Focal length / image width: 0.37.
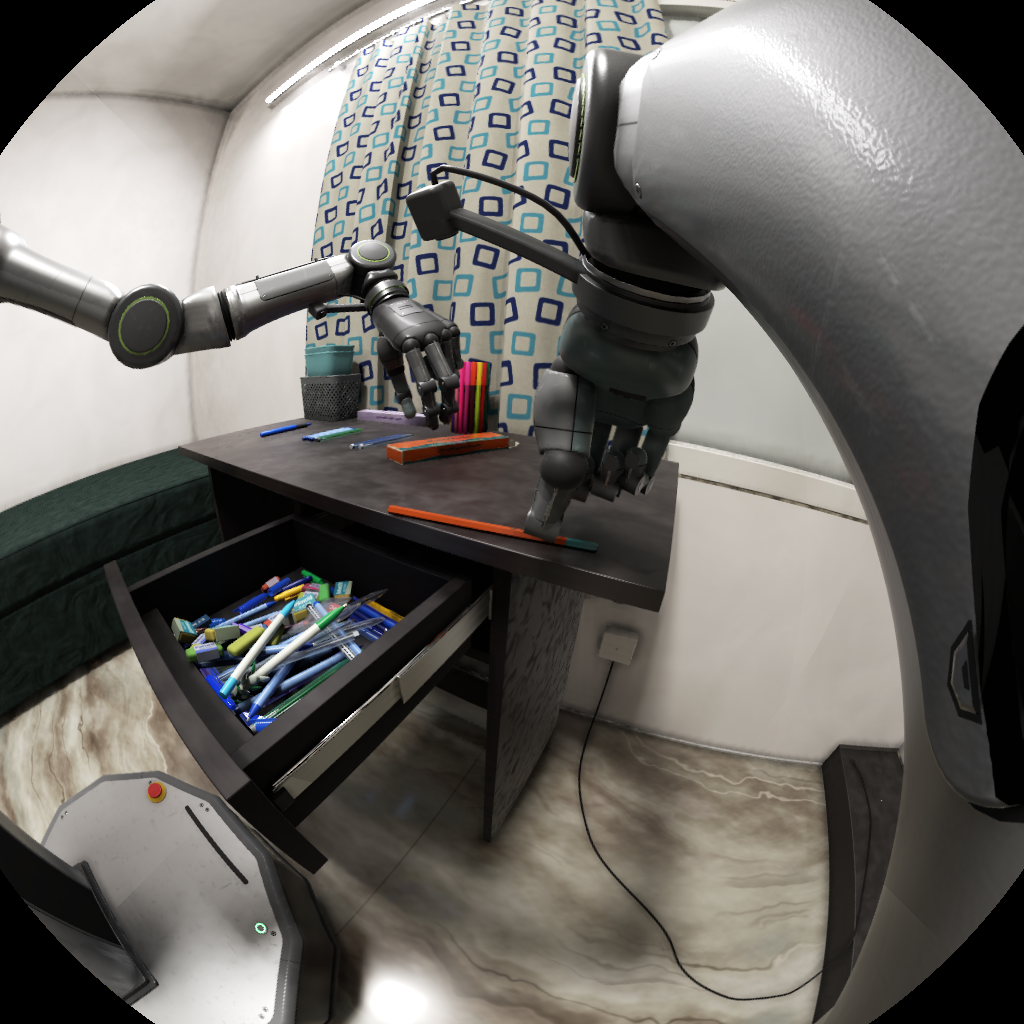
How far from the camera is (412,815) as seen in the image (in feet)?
2.060

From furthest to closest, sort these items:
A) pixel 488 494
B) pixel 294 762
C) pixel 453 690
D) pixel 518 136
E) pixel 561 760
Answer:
pixel 453 690 > pixel 561 760 > pixel 518 136 > pixel 488 494 > pixel 294 762

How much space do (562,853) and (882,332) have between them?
0.924m

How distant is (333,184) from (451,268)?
23.20 inches

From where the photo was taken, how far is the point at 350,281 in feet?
1.414

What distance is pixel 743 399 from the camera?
0.605m

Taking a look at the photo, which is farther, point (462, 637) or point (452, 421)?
point (452, 421)

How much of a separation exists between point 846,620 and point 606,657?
1.895 ft

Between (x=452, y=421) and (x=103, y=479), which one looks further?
(x=103, y=479)

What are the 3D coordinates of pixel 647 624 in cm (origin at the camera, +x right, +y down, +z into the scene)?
(30.5, 25.4, 78.5)

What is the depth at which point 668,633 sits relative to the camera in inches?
30.27

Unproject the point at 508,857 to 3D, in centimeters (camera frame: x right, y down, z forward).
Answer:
(-0.7, 72.2, 55.2)

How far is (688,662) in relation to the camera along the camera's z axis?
2.516 ft

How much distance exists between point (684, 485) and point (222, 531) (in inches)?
38.40

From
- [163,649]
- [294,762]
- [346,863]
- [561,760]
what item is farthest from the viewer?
[561,760]

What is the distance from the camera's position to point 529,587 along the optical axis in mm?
381

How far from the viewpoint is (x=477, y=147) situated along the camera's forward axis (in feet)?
1.767

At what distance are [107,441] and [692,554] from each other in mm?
2518

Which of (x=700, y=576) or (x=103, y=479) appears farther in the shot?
(x=103, y=479)

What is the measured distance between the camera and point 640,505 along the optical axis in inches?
14.88

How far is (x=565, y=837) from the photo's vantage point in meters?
0.601

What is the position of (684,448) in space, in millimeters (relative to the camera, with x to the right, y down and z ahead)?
(321, -118, 645)

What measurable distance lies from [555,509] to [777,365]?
2.127ft
